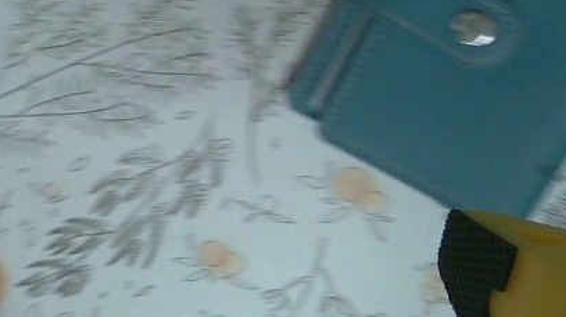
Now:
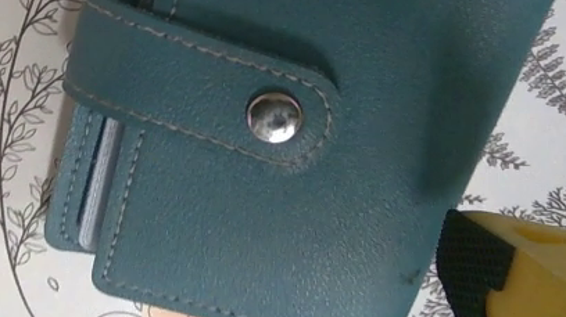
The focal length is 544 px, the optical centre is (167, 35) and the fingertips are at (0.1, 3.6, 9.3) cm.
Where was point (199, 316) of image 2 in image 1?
[386, 170]
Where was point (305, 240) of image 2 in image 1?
[474, 123]
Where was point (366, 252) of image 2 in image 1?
[517, 142]
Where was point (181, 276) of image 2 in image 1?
[381, 137]
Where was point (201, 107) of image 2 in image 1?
[428, 14]
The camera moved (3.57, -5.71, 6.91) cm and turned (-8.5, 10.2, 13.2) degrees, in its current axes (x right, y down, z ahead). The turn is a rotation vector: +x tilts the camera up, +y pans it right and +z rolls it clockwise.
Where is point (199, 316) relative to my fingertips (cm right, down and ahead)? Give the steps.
Same point in image 1: (386, 170)
Lens distortion: small
Corrected for the turn = (386, 170) rotated by (8.5, -10.2, -13.2) degrees = (292, 44)
Disparity in y = 44 - 316 = -272 px
Pixels from centre = 44 - 35 = 9 px
Depth = (focal length * move down - pixels from centre * move ahead) / disparity = (544 * (-5.71) - 9 * 6.91) / (-272) = (-3106.24 - 62.19) / (-272) = -3168.43 / (-272) = 11.6 cm
Right of the camera = (x - centre x) * depth / focal length = (199 - 167) * 11.6 / 544 = 0.7 cm
Down from the camera = (y - centre y) * depth / focal length = (316 - 35) * 11.6 / 544 = 6.0 cm
From the fingertips = (right, down, depth) - fingertips = (0.7, 6.0, 11.6) - (0.1, 3.6, 9.3) = (0.6, 2.4, 2.3) cm
Is that point where the fingertips would close? no
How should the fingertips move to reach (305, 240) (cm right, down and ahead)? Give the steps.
Same point in image 1: (474, 123)
Lens distortion: small
Corrected for the turn = (474, 123) rotated by (8.5, -10.2, -13.2) degrees = (358, -17)
Disparity in y = -17 - 240 = -257 px
Pixels from centre = -17 - 35 = -52 px
Depth = (focal length * move down - pixels from centre * move ahead) / disparity = (544 * (-5.71) - (-52) * 6.91) / (-257) = (-3106.24 - (-359.32)) / (-257) = -2746.92 / (-257) = 10.7 cm
Right of the camera = (x - centre x) * depth / focal length = (305 - 167) * 10.7 / 544 = 2.7 cm
Down from the camera = (y - centre y) * depth / focal length = (240 - 35) * 10.7 / 544 = 4.0 cm
From the fingertips = (right, down, depth) - fingertips = (2.7, 4.0, 10.7) - (0.1, 3.6, 9.3) = (2.6, 0.4, 1.4) cm
Is that point where the fingertips would close? maybe
